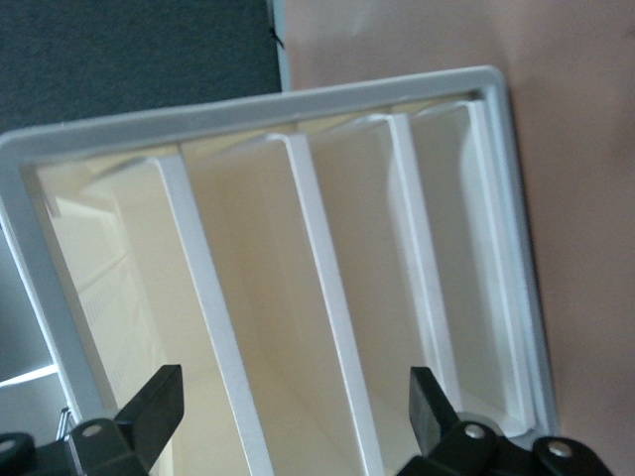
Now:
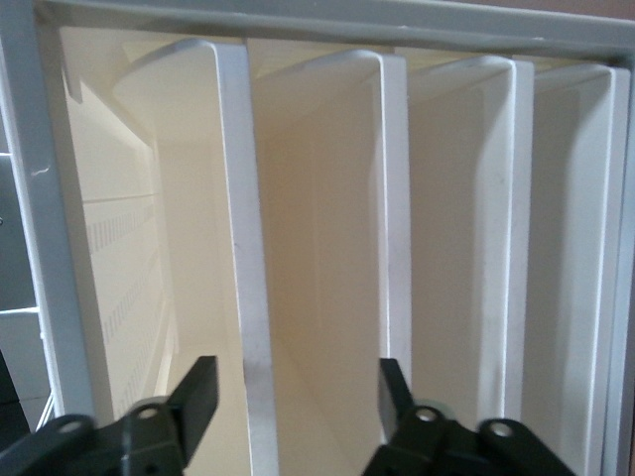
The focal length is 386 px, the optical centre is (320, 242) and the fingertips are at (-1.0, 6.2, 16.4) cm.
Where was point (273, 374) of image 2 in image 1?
[251, 393]
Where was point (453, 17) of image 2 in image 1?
[335, 97]
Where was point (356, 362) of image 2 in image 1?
[324, 368]
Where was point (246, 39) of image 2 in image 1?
[180, 144]
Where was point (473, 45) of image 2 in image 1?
[357, 109]
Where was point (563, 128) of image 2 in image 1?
[449, 146]
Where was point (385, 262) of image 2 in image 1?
[323, 288]
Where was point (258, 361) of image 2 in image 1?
[238, 385]
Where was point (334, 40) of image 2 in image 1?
[248, 131]
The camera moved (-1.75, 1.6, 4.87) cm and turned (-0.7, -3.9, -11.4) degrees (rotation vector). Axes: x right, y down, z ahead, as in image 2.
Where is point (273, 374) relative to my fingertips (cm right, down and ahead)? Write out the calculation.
Same point in image 1: (251, 393)
Lens distortion: small
Corrected for the turn = (251, 393) rotated by (0.7, 3.9, 11.4) degrees = (250, 372)
Parallax in x = 250 - 273 = -23 px
Pixels from centre = 250 - 320 = -70 px
Depth = (focal length × move right - pixels from centre × move ahead) / parallax = (386 × (-1.75) - (-70) × 4.87) / (-23) = (-675.5 - (-340.9)) / (-23) = -334.6 / (-23) = 14.5 cm
Right of the camera = (x - centre x) × depth / focal length = (273 - 320) × 14.5 / 386 = -1.8 cm
Down from the camera = (y - centre y) × depth / focal length = (374 - 242) × 14.5 / 386 = 5.0 cm
Offset = (right, down, depth) - fingertips = (-1.8, 5.0, 14.5) - (-1.0, 6.2, 16.4) = (-0.8, -1.2, -1.9) cm
Between the fingers? maybe
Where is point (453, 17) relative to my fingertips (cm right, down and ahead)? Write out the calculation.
Same point in image 1: (335, 97)
Lens distortion: small
Corrected for the turn = (335, 97) rotated by (0.7, 3.9, 11.4) degrees = (391, 99)
Parallax in y = 99 - 17 = 82 px
Pixels from centre = 99 - 242 = -143 px
Depth = (focal length × move down - pixels from centre × move ahead) / parallax = (386 × 1.6 - (-143) × 4.87) / 82 = (617.6 - (-696.41)) / 82 = 1314.01 / 82 = 16.0 cm
Right of the camera = (x - centre x) × depth / focal length = (453 - 320) × 16.0 / 386 = 5.5 cm
Down from the camera = (y - centre y) × depth / focal length = (17 - 242) × 16.0 / 386 = -9.3 cm
Offset = (right, down, depth) - fingertips = (5.5, -9.3, 16.0) - (-1.0, 6.2, 16.4) = (6.5, -15.5, -0.4) cm
Between the fingers? no
